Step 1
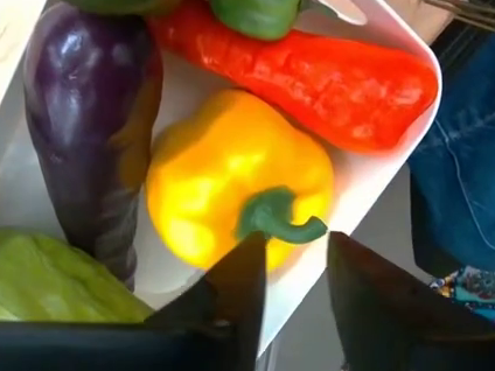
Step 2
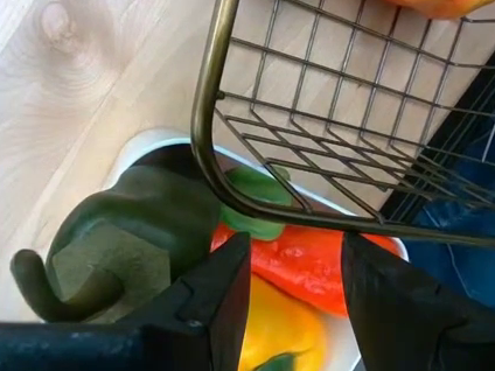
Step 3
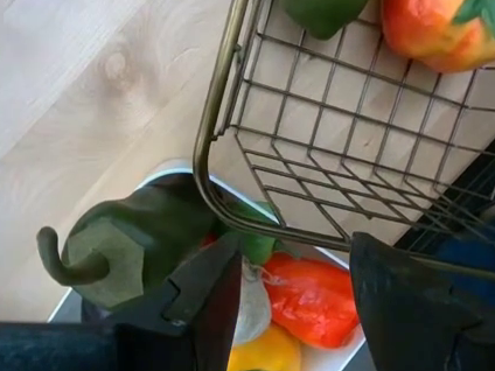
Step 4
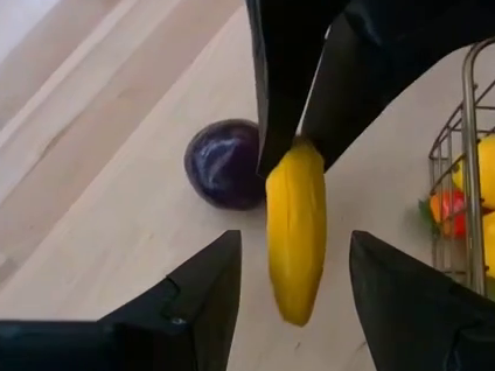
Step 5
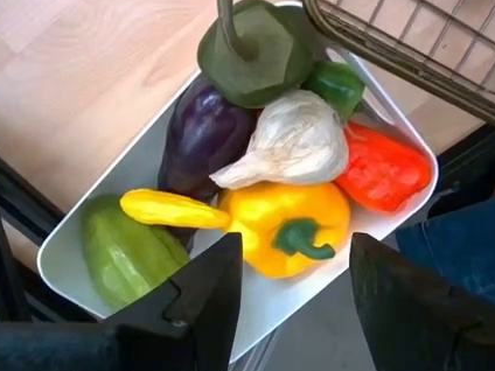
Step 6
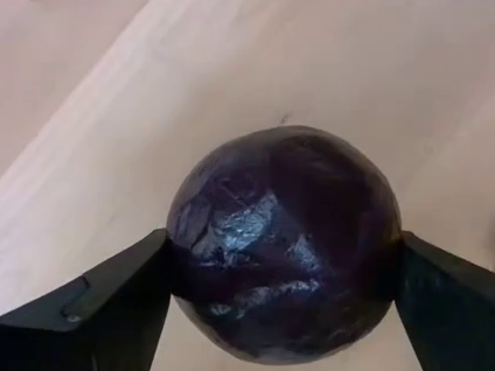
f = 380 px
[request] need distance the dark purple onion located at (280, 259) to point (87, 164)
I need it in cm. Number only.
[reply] 10.9
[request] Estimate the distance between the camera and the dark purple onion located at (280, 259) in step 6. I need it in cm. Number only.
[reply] 8.8
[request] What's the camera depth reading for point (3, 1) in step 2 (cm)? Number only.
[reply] 16.1
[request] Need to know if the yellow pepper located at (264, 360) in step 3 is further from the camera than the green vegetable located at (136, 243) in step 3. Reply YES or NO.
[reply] YES
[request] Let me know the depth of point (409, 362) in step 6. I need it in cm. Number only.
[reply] 20.4
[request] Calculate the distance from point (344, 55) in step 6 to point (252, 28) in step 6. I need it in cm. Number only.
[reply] 4.1
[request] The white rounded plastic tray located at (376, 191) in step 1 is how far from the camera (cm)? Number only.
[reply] 15.6
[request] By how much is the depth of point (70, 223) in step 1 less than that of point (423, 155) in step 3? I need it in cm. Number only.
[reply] 11.4
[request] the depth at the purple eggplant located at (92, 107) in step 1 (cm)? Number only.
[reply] 11.5
